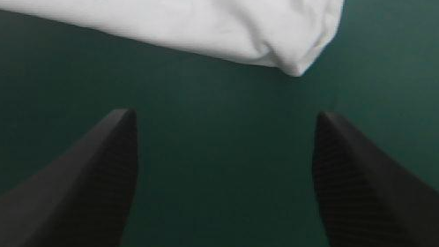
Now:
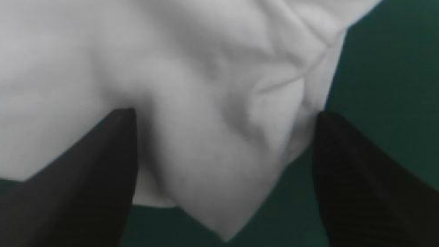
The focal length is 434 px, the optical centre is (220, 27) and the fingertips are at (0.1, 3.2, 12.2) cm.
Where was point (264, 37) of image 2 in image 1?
out of view
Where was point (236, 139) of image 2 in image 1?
[297, 15]
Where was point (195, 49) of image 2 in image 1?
out of view
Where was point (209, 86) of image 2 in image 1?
out of view
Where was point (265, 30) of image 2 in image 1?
out of view
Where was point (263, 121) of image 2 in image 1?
[309, 3]
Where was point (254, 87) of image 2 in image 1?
out of view
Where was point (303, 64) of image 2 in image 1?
out of view
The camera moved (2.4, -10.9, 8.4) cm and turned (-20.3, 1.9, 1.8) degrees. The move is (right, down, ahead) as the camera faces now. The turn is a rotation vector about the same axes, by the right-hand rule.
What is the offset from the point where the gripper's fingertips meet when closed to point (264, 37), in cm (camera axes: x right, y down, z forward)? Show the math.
In image 1: out of view, so can't triangulate
Depth by eye ≈ 10.4 cm
Right of the camera = (x − centre x) × depth ÷ focal length = (264 − 220) × 10.4 ÷ 434 = 1.1 cm
Down from the camera = (y − centre y) × depth ÷ focal length = (37 − 27) × 10.4 ÷ 434 = 0.2 cm
From the fingertips = (right, down, depth) − fingertips = (1.1, 0.2, 10.4) − (0.1, 3.2, 12.2) = (1.0, -3.0, -1.8) cm
Is that point where the fingertips would close? no
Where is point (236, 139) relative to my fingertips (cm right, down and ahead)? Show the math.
In image 1: (297, 15)
Lens distortion: small
With the camera's turn undone = (297, 15) rotated by (20.3, -1.9, -1.8) degrees = (284, -149)
Shift in y = -149 − 139 = -288 px
Pixels from centre = -149 − 27 = -176 px
Depth = (focal length × move down − pixels from centre × move ahead) ÷ shift = (434 × (-10.9) − (-176) × 8.4) ÷ (-288) = (-4730.6 − (-1478.4)) ÷ (-288) = -3252.2 ÷ (-288) = 11.3 cm
Right of the camera = (x − centre x) × depth ÷ focal length = (236 − 220) × 11.3 ÷ 434 = 0.4 cm
Down from the camera = (y − centre y) × depth ÷ focal length = (139 − 27) × 11.3 ÷ 434 = 2.9 cm
From the fingertips = (right, down, depth) − fingertips = (0.4, 2.9, 11.3) − (0.1, 3.2, 12.2) = (0.3, -0.3, -0.9) cm
Is that point where the fingertips would close? yes
